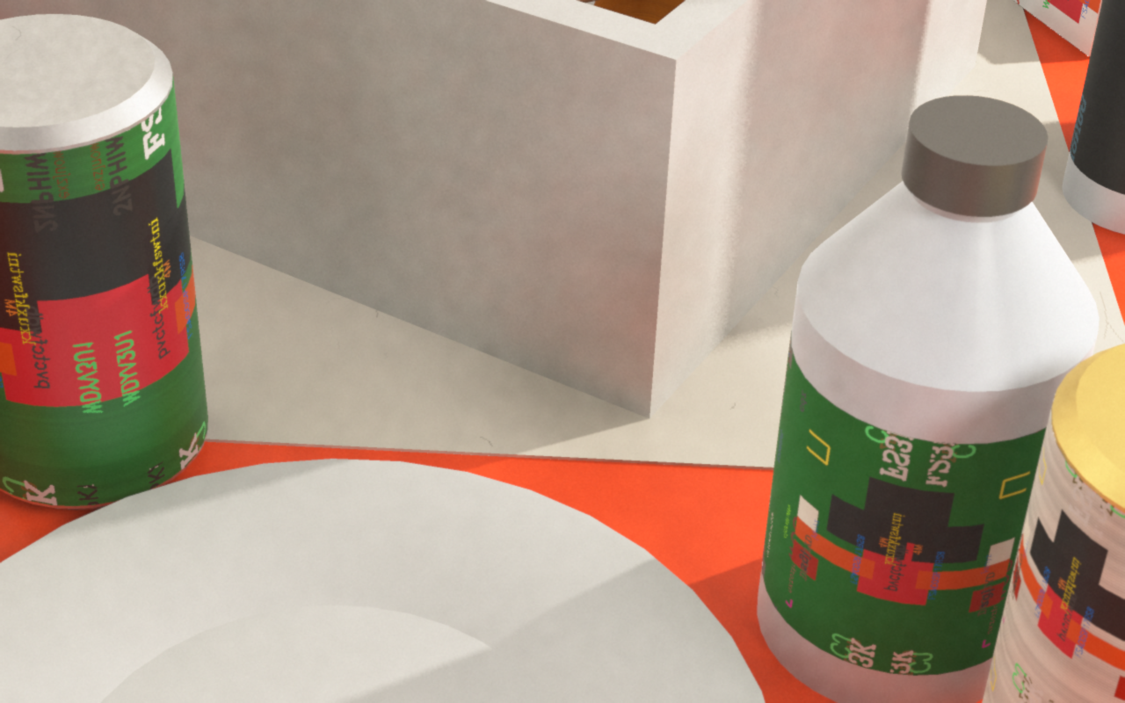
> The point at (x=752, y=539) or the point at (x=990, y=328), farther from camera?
The more distant is the point at (x=752, y=539).
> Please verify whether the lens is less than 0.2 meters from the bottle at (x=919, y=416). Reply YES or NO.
NO
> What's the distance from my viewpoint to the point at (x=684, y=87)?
Around 0.514 meters.
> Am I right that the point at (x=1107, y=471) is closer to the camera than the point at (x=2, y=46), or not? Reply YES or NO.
YES
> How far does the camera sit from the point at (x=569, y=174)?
The point at (x=569, y=174) sits about 0.543 meters away.
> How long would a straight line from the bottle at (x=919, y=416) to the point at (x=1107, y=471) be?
Approximately 0.060 meters.
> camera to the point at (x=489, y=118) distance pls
I'd estimate 0.548 meters.
